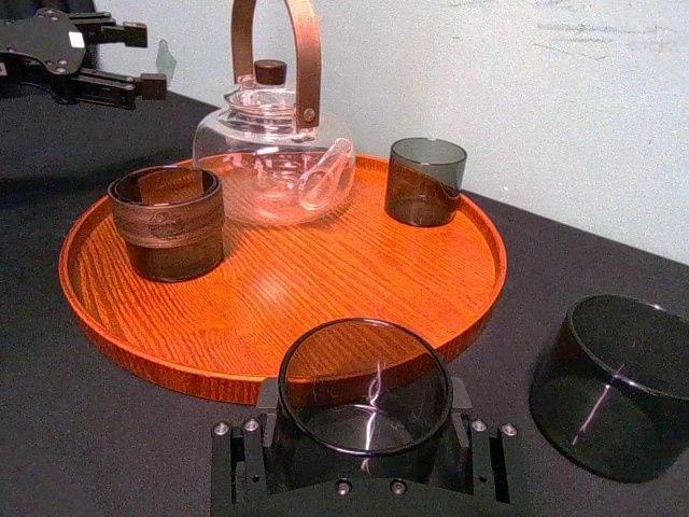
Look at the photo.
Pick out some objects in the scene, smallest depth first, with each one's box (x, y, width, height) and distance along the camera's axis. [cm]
1. round wooden tray: [59, 156, 448, 248]; 24.9 cm
2. cup with wooden band: [108, 166, 116, 116]; 25.9 cm
3. glass teapot: [194, 0, 161, 225]; 32.3 cm

